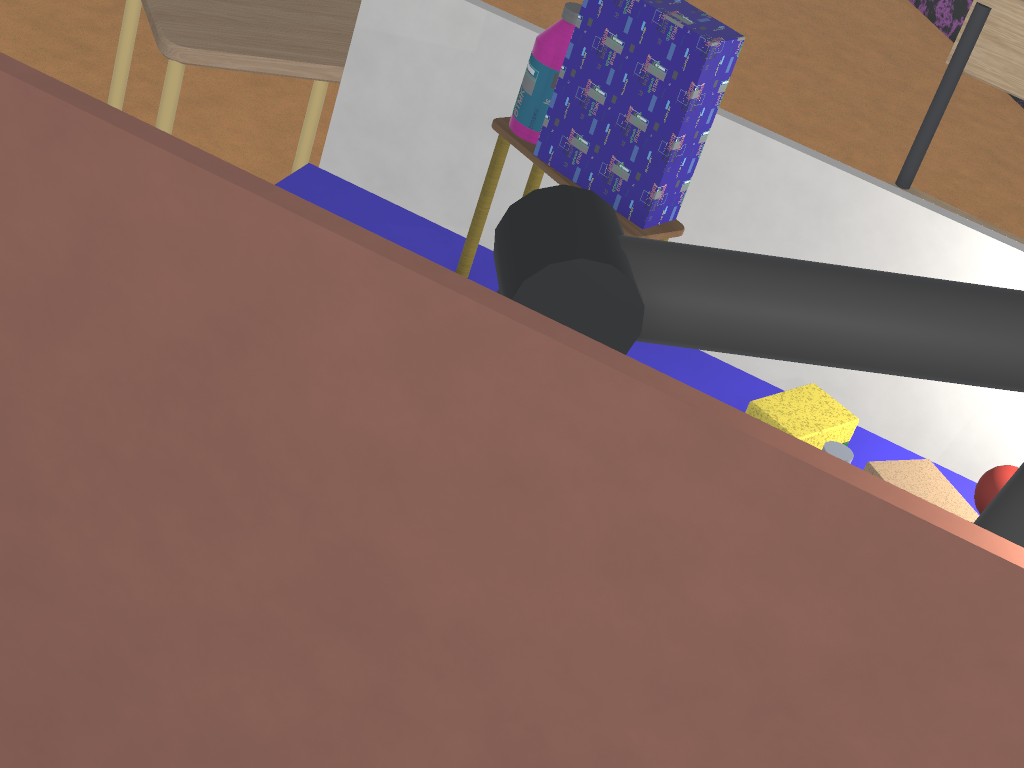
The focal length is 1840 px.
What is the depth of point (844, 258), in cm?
208.8
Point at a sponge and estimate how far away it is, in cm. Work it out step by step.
Pixel: (806, 415)
Edges: (773, 394), (852, 433)
Size in pixels = √((852 - 773)² + (433 - 394)²) = 88 px
True size ≈ 9.9 cm
Depth = focal length · true size / size in pixels = 1840 · 9.9 / 88 = 207.0 cm
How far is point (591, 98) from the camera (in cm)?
191.5
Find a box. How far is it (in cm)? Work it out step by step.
Pixel: (638, 102)
Edges: (559, 74), (708, 132)
Size in pixels = √((708 - 559)² + (132 - 74)²) = 160 px
True size ≈ 17.2 cm
Depth = focal length · true size / size in pixels = 1840 · 17.2 / 160 = 197.8 cm
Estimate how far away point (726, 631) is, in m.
1.09
